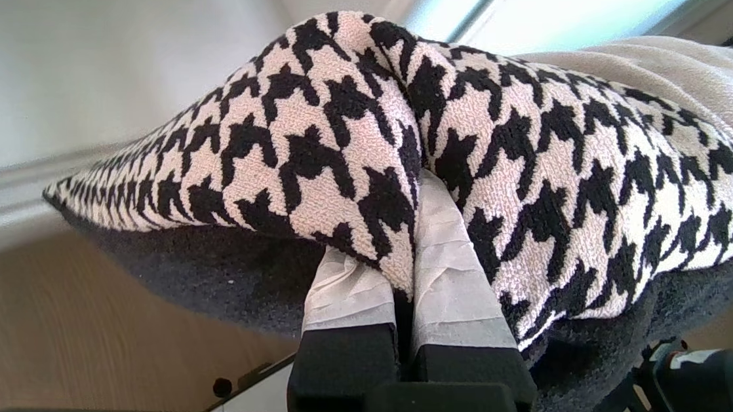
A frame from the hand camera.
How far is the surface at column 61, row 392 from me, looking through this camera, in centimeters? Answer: 61.7 cm.
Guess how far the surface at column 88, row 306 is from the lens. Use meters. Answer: 0.679 m.
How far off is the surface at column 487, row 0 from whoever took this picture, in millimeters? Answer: 735 mm.
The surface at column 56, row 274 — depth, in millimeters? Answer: 674 mm.
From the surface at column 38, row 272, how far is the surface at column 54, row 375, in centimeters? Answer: 16.2 cm.
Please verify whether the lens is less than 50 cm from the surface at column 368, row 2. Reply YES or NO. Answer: NO.
